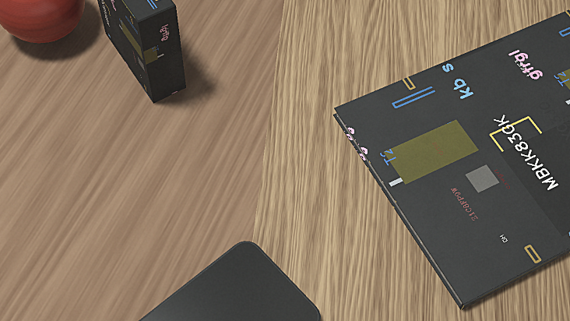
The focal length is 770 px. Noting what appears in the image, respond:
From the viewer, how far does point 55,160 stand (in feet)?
1.766

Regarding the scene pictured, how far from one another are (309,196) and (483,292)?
13.2 centimetres

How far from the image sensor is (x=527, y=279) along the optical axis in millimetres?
504

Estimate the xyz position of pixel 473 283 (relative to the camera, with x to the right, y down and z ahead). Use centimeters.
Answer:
(12.2, 7.9, 49.1)

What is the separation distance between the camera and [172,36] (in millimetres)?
518

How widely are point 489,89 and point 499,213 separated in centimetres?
10.4

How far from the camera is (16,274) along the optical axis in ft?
1.623

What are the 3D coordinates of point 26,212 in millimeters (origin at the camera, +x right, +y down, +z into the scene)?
(-173, 35, 517)

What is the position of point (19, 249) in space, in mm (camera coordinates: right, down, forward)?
(-172, 58, 504)

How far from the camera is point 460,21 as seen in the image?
0.616 meters

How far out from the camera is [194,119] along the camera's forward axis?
56.0cm

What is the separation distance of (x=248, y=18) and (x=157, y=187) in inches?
6.47

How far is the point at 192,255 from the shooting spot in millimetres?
506

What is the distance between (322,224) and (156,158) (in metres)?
0.126

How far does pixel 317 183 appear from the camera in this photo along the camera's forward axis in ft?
1.757

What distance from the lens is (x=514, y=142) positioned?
0.548 meters
